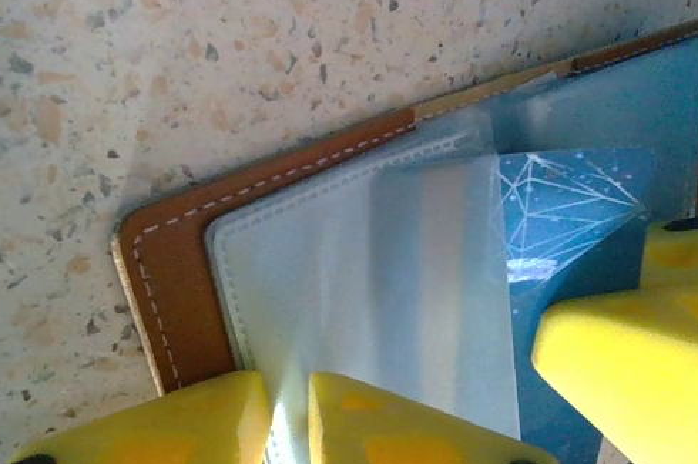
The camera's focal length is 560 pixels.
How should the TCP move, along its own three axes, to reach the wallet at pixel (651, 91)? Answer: The gripper should go 8.7 cm right, 3.6 cm up and 6.0 cm forward.
